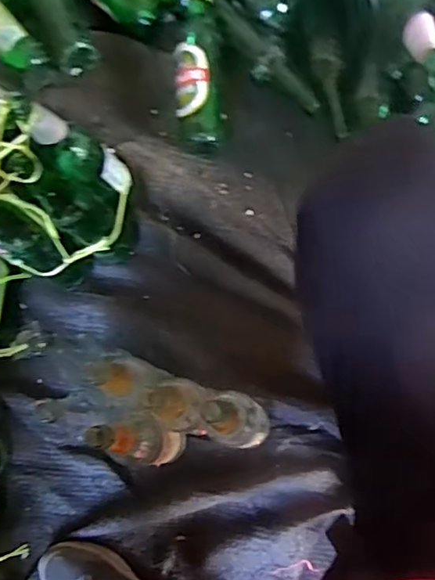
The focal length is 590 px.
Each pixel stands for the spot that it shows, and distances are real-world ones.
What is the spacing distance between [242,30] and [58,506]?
2.449 ft

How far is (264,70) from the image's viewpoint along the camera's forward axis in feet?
3.053

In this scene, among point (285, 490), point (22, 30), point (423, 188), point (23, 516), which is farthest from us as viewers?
point (22, 30)

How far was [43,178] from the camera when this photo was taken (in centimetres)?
74.7

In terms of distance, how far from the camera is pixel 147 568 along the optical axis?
820mm

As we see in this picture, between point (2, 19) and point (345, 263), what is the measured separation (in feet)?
2.533

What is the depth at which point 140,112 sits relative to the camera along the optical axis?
103.4 centimetres

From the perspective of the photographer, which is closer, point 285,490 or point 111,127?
point 285,490

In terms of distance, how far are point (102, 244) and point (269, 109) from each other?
1.060 ft

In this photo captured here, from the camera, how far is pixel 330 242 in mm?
454

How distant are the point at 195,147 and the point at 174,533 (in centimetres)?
58.1

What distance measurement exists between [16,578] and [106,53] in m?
0.819

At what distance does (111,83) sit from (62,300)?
13.83 inches

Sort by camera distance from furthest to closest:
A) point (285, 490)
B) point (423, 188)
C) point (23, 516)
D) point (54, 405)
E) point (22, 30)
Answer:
point (22, 30)
point (23, 516)
point (285, 490)
point (54, 405)
point (423, 188)

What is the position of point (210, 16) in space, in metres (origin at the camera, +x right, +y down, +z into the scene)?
(-0.009, -0.377, 0.954)

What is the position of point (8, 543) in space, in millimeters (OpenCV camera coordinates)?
(-330, 399, 874)

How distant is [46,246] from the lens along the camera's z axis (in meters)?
0.844

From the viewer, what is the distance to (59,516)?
860 mm

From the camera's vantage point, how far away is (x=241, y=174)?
37.52 inches

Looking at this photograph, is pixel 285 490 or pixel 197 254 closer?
pixel 285 490

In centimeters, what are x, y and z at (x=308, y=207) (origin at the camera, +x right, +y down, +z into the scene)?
(6.7, -5.5, 45.0)

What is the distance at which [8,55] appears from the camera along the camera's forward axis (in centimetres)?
99.0

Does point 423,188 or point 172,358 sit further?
point 172,358
